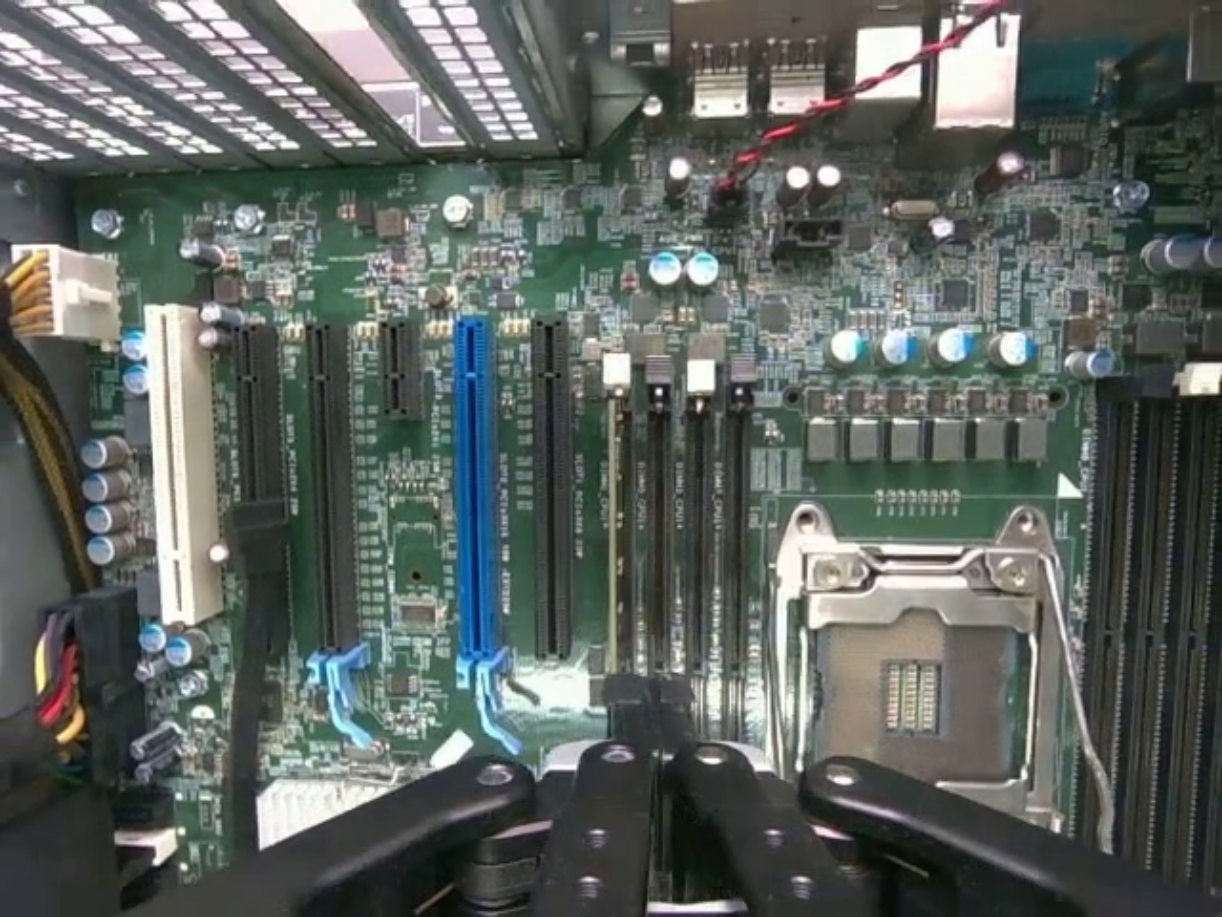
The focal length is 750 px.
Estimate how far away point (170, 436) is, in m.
0.200
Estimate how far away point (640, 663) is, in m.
0.204
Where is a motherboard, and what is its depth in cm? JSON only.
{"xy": [583, 428], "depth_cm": 20.1}
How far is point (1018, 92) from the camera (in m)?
0.180
